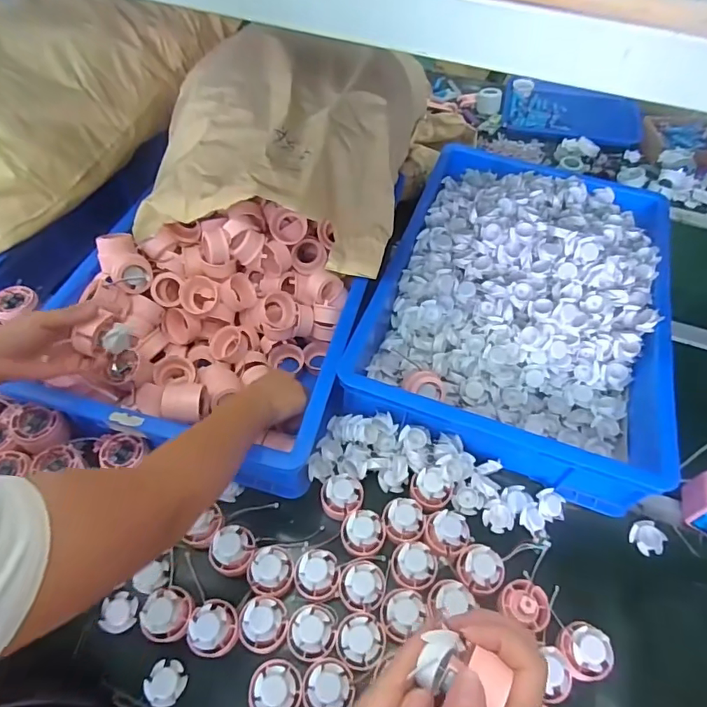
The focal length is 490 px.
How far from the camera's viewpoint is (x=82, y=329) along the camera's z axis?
1.694ft

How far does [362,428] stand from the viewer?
0.66 meters

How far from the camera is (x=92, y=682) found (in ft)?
1.68

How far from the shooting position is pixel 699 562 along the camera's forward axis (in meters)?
0.61

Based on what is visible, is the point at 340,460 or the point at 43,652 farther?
the point at 340,460

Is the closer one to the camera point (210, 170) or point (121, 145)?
point (210, 170)

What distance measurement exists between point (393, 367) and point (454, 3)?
462 mm

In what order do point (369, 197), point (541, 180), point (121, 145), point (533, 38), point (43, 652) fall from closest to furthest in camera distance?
point (533, 38), point (43, 652), point (369, 197), point (121, 145), point (541, 180)

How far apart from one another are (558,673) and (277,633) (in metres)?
0.30

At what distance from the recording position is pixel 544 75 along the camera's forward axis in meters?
0.33

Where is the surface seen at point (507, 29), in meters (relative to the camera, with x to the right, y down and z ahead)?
(0.102, -0.215, 0.321)

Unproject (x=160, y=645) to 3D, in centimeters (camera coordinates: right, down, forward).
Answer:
(-20.8, 31.4, 52.3)

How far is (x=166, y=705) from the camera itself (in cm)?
50.2

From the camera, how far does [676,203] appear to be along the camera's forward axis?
41.25 inches

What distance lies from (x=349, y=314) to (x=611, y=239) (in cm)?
43.3

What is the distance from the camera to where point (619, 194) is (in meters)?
0.88

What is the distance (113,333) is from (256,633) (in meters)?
0.36

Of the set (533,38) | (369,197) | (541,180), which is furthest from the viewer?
(541,180)

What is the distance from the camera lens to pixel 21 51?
27.60 inches

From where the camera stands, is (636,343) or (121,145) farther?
(121,145)

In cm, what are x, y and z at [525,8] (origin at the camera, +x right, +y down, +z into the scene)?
(11.0, -22.0, 31.0)

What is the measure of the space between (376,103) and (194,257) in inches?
13.45

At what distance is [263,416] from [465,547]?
0.29m
